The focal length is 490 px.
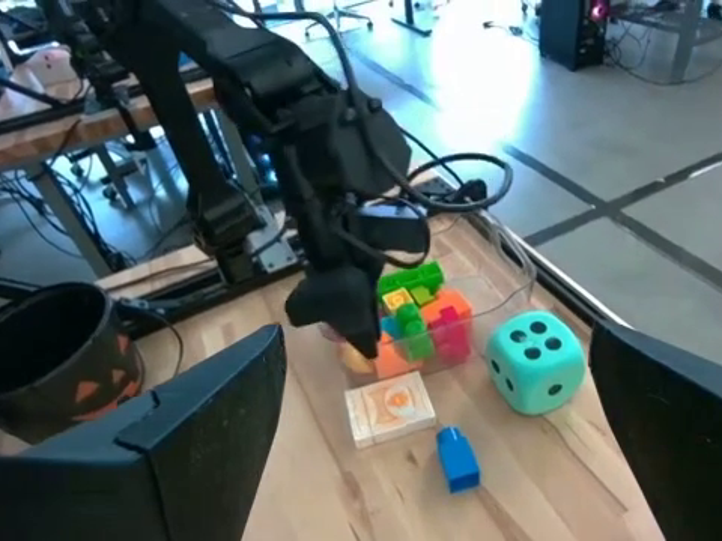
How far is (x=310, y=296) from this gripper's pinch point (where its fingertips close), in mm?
272

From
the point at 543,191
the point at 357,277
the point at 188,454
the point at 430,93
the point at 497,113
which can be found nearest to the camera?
the point at 188,454

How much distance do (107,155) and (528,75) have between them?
9.131ft

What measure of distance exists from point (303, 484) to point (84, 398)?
0.26 m

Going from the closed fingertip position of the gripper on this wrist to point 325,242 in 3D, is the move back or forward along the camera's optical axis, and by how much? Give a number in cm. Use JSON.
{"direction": "forward", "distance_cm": 31.0}

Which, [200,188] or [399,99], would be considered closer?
[200,188]

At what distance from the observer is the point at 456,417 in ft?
1.78

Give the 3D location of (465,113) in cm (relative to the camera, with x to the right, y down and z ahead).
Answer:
(68.8, -102.8, 314.1)

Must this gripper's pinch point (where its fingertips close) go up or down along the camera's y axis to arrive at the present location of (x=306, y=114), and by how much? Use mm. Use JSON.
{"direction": "up", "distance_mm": 134}

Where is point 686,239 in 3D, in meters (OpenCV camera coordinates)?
(1.343, -0.127, 1.894)

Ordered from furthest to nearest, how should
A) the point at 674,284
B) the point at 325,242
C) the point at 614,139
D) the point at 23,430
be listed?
the point at 614,139 → the point at 674,284 → the point at 23,430 → the point at 325,242

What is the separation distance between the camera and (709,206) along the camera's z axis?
2.02 metres

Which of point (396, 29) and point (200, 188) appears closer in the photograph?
point (200, 188)

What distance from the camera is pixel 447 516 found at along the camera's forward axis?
0.47 metres

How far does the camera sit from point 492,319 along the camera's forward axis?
0.60m

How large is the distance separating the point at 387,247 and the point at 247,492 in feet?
1.17

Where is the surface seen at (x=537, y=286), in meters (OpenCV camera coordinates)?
(0.249, 0.022, 0.668)

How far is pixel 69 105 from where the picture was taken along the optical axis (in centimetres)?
159.5

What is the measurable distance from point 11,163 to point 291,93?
146.6 cm

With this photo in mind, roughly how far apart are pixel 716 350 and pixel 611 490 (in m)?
1.39

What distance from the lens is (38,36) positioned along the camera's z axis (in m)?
2.34

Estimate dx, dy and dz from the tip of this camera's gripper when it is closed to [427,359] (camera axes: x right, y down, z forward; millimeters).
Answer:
(61, 90, 477)

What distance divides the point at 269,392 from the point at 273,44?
37.1 centimetres

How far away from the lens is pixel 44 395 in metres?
0.53

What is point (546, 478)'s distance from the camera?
0.47m

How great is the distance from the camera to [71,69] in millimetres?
1838

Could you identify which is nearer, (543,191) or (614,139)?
(543,191)
